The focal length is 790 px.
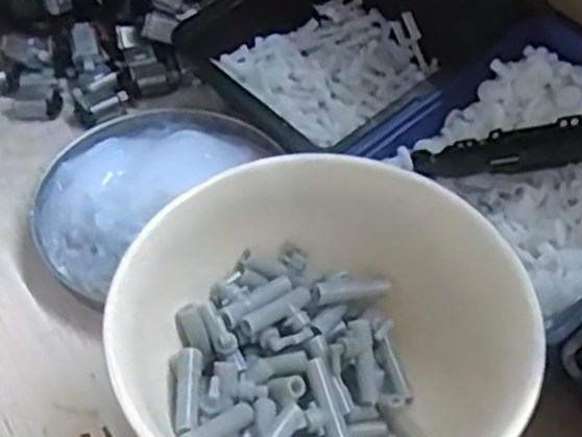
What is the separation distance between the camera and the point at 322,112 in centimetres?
48.3

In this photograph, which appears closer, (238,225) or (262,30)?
(238,225)

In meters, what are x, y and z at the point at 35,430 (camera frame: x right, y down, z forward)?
(-0.119, 0.098, 0.366)

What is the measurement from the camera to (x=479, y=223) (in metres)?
0.330

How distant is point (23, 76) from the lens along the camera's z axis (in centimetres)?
50.8

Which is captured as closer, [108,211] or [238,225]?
[238,225]

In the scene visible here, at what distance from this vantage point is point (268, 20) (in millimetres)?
512

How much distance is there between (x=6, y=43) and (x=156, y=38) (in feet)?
0.314

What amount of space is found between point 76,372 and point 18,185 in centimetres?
13.9

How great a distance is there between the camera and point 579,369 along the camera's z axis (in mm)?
336

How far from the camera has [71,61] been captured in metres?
0.507

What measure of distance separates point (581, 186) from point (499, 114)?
0.207ft

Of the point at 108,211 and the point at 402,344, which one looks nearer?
the point at 402,344

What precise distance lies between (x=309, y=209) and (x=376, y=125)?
0.074 metres

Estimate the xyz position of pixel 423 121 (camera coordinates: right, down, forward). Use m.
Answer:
(0.072, -0.052, 0.425)

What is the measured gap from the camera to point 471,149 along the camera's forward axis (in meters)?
0.409

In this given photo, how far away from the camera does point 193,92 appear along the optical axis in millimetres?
521

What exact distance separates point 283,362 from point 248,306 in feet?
0.098

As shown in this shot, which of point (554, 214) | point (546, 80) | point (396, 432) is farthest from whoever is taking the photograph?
point (546, 80)

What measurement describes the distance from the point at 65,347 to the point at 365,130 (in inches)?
7.50

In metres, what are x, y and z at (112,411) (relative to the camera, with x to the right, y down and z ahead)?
(-0.085, 0.091, 0.372)

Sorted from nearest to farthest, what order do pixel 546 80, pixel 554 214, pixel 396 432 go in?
pixel 396 432 < pixel 554 214 < pixel 546 80

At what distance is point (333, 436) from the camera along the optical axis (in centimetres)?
33.5
